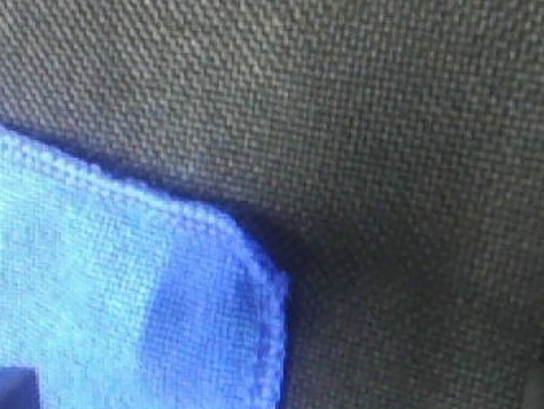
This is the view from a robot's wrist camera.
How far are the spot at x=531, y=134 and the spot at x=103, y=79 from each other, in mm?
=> 73
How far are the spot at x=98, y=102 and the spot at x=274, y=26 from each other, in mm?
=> 36
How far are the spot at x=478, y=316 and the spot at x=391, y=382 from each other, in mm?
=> 18
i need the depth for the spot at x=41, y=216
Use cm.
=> 14.9
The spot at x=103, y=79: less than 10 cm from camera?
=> no
